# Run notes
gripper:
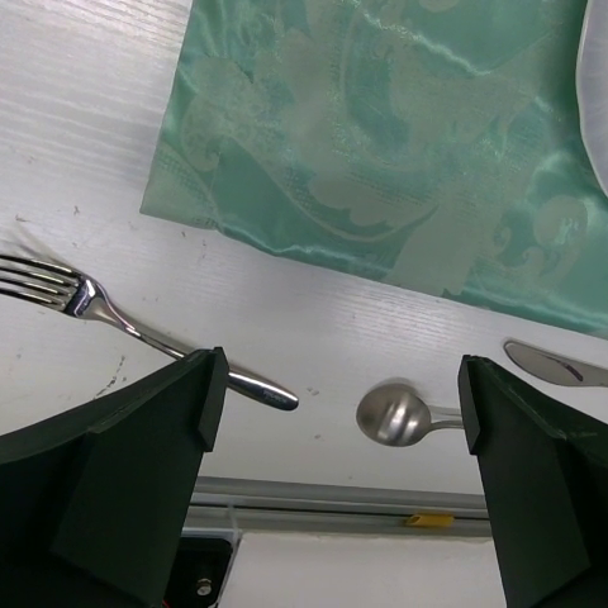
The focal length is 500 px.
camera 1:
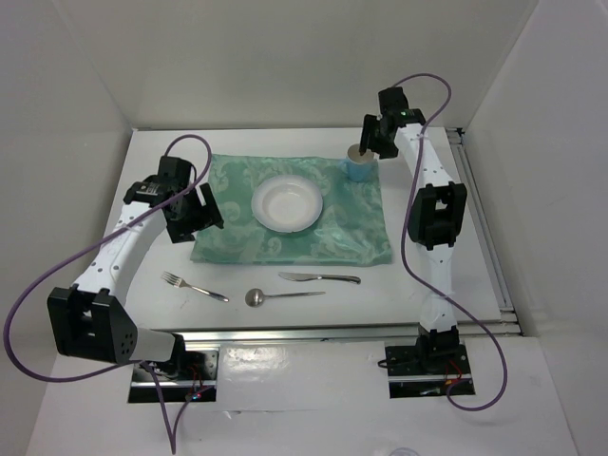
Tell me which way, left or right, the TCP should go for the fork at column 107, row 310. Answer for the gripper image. left
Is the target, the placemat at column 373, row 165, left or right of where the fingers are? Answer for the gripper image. right
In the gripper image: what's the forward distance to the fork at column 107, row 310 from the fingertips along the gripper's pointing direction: approximately 8.8 cm
